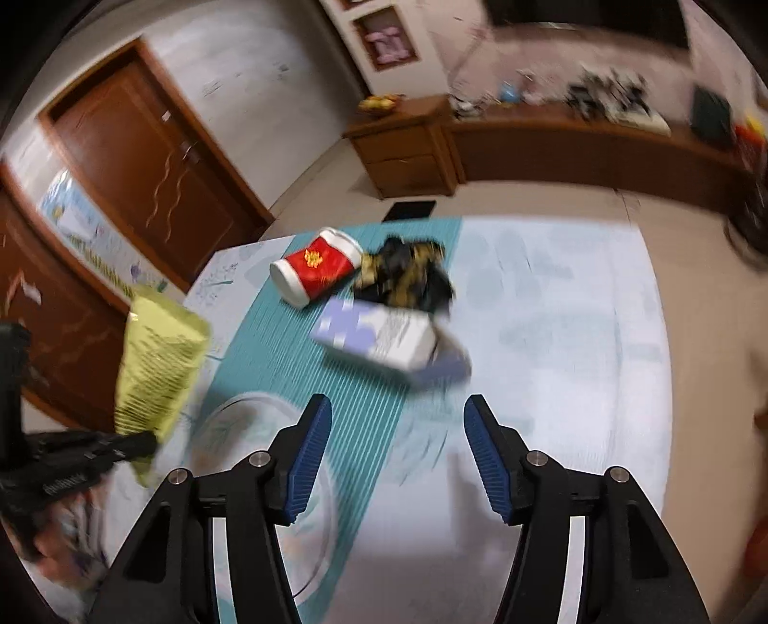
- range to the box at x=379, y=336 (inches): 8
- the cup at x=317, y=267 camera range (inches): 11
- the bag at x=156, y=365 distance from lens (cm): 17
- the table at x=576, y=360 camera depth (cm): 18
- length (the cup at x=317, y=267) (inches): 4
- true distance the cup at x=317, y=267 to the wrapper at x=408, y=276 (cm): 11
